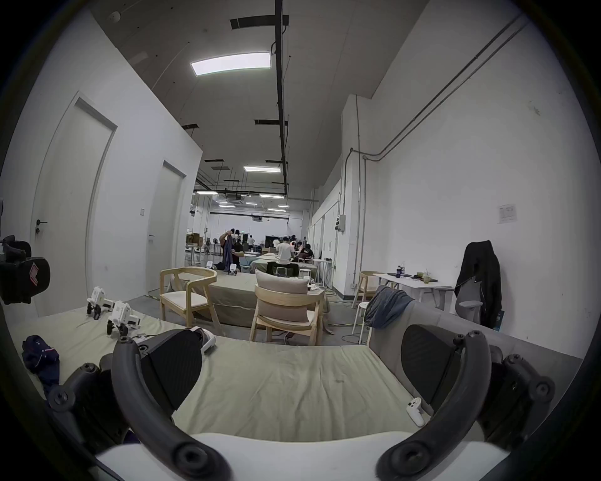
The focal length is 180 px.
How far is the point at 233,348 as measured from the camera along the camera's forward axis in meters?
0.79

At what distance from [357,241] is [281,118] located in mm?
3118

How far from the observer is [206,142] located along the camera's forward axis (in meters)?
6.39

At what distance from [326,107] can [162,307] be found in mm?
6162

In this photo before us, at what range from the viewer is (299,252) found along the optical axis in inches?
283.40

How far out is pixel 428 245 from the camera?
2.03 metres

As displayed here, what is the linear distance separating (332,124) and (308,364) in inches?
260.95

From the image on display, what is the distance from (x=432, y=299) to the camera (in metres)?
1.54

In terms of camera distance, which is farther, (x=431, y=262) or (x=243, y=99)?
(x=243, y=99)

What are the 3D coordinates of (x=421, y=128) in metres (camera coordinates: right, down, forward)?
(1.930, -1.796, 2.025)

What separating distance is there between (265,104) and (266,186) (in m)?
4.50

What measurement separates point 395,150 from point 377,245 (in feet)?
6.64

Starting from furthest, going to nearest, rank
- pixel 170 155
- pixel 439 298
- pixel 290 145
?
pixel 290 145 > pixel 170 155 > pixel 439 298

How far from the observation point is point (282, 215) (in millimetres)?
7849

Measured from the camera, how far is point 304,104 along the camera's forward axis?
4.44m

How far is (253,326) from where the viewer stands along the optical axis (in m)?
1.41

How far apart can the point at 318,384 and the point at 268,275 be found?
833 millimetres

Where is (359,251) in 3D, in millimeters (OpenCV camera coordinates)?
(1249, 228, 3621)

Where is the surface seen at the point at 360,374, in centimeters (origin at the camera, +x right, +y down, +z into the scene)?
(27.6, 61.4, 63.7)

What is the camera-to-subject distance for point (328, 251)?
5.38 meters

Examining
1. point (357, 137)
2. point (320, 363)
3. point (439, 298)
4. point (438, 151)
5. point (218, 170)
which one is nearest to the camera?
point (320, 363)

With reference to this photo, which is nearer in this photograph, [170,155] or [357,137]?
[170,155]

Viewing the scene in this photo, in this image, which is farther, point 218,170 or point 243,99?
point 218,170
